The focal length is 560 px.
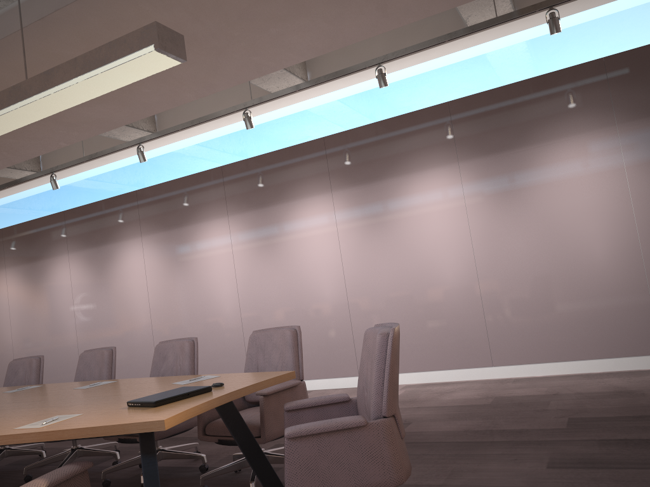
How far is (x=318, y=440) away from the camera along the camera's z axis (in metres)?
2.24

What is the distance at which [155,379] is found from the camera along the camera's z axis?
3.60 metres

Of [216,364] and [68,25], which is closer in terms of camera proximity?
[68,25]

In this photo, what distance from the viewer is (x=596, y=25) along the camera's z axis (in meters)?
5.86

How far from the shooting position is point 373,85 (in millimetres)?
6963

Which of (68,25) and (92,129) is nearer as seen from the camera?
(68,25)

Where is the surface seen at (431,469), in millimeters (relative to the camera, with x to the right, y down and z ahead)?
(643, 1361, 3385)

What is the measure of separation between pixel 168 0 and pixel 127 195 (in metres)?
5.22

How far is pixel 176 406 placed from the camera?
2.41m

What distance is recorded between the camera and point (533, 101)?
5.81 meters

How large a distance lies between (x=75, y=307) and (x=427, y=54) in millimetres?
6400

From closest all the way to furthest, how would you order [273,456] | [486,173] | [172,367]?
1. [273,456]
2. [172,367]
3. [486,173]

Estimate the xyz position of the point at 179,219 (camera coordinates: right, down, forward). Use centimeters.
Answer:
(-203, -34, 787)

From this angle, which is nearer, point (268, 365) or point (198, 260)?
point (268, 365)

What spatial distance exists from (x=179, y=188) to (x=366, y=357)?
5.79 meters

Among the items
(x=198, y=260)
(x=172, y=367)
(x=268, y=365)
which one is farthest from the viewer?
(x=198, y=260)

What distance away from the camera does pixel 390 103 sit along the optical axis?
6.86 m

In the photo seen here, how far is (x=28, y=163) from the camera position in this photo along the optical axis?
9.00 meters

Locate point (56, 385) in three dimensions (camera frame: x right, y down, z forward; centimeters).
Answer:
(-199, 105, 416)

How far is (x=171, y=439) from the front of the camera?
5.28 m

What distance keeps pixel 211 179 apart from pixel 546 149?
4.25 meters

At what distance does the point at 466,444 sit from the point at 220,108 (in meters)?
5.50

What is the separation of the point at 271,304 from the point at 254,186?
5.05ft
